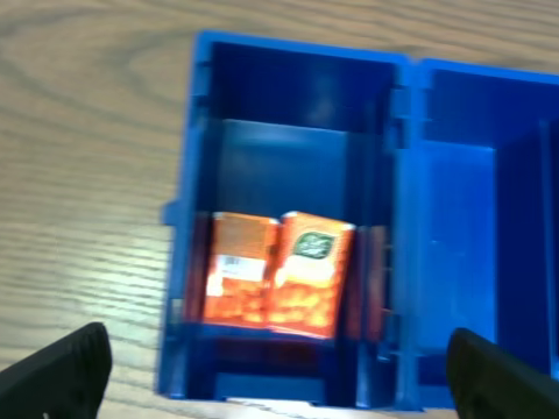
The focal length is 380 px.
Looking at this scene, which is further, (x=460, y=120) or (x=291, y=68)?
(x=460, y=120)

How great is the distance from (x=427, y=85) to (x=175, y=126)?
5.89 inches

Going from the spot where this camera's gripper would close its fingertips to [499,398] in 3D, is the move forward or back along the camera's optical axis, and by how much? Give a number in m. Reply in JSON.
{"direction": "back", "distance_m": 0.026}

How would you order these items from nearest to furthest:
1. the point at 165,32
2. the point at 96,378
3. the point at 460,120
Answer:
the point at 96,378, the point at 460,120, the point at 165,32

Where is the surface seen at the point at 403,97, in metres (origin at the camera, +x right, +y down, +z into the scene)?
(0.055, -0.050, 0.169)

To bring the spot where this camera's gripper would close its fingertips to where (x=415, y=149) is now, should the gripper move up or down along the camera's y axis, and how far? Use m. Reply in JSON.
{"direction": "up", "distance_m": 0.062}

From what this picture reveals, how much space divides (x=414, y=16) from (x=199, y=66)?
18.5cm

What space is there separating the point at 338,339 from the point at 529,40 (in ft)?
0.826

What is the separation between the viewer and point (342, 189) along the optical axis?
0.239 meters

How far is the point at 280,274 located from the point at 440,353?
0.115 m

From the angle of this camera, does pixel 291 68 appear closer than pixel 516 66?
Yes

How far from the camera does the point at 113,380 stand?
211 millimetres

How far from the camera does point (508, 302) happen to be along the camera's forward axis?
227 millimetres

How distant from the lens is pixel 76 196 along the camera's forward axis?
22.6cm

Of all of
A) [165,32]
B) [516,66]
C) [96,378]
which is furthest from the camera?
[516,66]

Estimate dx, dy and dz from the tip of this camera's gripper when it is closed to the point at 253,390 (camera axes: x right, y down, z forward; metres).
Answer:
(-0.011, 0.055, 0.092)

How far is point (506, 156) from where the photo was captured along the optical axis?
0.797 feet

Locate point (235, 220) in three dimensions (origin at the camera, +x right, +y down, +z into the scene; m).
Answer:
(-0.025, 0.006, 0.214)

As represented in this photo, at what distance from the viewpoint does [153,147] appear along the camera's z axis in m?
0.236

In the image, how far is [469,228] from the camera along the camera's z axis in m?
0.245

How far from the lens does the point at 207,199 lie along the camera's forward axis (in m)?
0.190

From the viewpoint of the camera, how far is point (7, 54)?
23.6 cm

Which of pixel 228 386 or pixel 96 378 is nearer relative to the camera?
pixel 96 378

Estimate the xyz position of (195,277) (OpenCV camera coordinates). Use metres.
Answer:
(-0.038, 0.031, 0.171)

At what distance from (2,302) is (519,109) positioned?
306mm

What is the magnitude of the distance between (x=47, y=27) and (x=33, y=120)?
0.212 ft

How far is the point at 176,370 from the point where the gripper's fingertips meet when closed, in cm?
8.3
